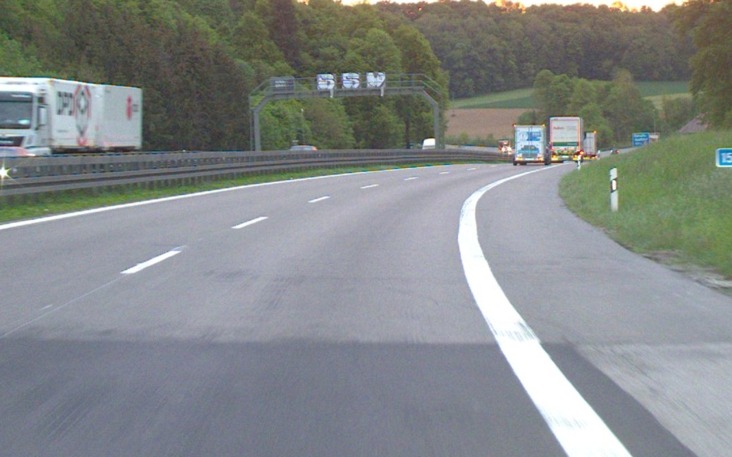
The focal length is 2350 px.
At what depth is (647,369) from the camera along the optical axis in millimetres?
15962

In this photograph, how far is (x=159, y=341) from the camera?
18.2m

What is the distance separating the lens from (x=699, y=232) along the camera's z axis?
1376 inches

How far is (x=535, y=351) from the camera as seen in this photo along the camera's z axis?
17310mm

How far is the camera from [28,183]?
147ft

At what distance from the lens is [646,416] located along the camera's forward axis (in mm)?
13293

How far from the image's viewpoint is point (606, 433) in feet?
41.0

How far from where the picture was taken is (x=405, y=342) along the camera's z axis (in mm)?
18201

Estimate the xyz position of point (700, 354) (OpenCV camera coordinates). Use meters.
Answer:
(2.43, 0.90, 17.08)

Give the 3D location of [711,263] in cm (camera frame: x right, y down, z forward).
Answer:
(431, 44, 2924)

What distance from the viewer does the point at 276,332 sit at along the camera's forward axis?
748 inches
